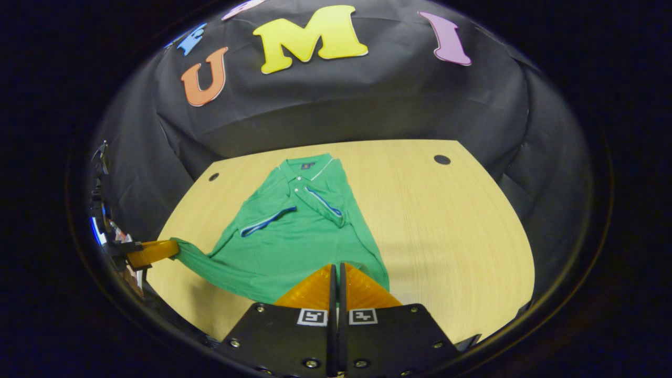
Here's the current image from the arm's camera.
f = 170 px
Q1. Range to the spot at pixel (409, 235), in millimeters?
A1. 284

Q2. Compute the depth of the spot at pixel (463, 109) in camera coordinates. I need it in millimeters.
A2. 394

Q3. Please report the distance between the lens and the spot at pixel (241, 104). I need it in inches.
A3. 18.5

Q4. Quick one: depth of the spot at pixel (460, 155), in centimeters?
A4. 43.9

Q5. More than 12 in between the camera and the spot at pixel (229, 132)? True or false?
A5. true

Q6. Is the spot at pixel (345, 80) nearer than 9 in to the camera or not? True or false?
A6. false

